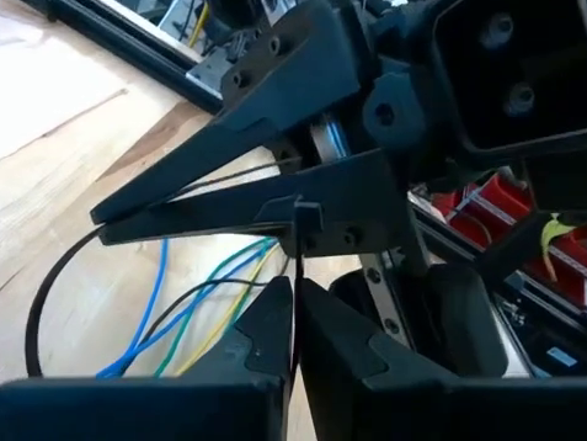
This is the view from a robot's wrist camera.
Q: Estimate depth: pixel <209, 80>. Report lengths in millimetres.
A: The depth is 442 mm.
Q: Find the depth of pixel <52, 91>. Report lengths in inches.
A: 11.5 in from the camera.
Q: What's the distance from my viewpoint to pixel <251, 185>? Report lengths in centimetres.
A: Pixel <251, 185> sits about 10.8 cm away.
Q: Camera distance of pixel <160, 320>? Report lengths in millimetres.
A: Somewhere near 203 mm.
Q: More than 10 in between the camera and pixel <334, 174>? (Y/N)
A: N.
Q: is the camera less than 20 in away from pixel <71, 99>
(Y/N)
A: Y.
